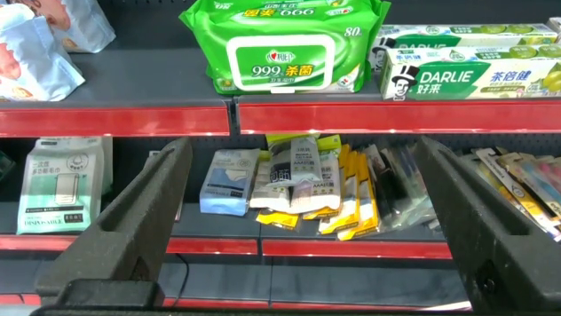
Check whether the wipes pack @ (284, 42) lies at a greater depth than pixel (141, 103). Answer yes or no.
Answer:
No
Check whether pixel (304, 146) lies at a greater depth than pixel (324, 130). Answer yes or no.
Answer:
Yes
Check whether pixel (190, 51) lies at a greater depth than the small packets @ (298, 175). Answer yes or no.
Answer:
No
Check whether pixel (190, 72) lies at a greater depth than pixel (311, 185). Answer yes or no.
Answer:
No
